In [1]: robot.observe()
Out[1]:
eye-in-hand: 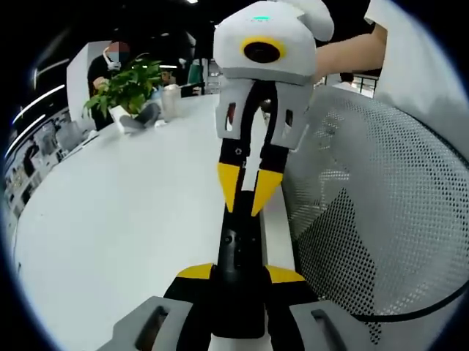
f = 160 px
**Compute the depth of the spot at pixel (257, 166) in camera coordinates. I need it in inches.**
The spot at pixel (257, 166) sits about 10.0 inches away.

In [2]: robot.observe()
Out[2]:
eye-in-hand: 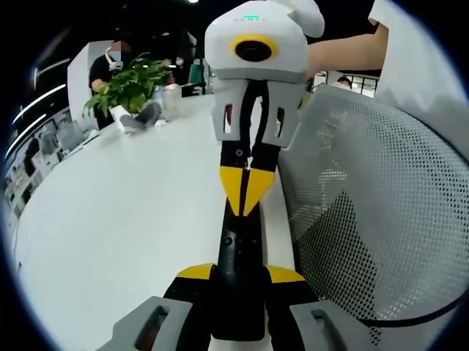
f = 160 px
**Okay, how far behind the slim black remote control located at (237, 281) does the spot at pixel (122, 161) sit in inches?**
Roughly 7.2 inches farther from the camera.

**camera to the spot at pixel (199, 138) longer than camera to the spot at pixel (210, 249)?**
yep

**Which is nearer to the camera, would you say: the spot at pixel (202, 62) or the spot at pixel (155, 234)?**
It's the spot at pixel (155, 234).

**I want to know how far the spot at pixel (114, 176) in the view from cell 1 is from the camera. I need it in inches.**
It's about 9.3 inches away.

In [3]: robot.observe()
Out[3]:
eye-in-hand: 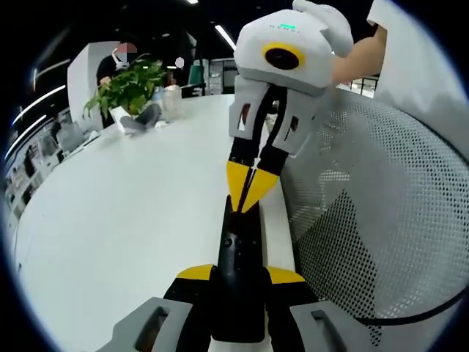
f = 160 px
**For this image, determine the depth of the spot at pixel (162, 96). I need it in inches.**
Looks like 18.1 inches.

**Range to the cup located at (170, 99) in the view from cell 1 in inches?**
I'd estimate 18.3 inches.

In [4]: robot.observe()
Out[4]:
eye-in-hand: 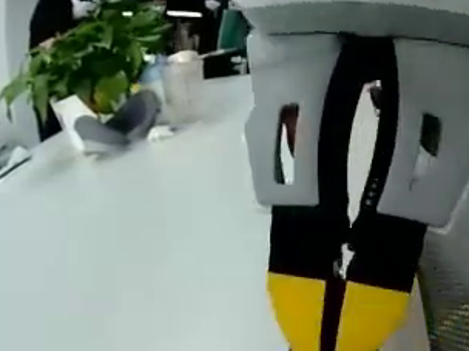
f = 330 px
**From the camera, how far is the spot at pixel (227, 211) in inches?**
11.2 inches.

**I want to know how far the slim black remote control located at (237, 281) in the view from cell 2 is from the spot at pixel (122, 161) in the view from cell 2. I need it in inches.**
That's roughly 14.1 inches.

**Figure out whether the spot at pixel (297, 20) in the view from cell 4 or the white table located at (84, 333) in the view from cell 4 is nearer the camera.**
The spot at pixel (297, 20) in the view from cell 4 is nearer the lens.

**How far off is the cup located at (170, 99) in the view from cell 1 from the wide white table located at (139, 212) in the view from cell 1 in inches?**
About 19.2 inches apart.

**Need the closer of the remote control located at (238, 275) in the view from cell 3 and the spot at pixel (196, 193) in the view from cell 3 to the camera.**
The nearer one is the remote control located at (238, 275) in the view from cell 3.

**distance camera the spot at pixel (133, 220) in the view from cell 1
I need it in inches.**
6.3 inches.

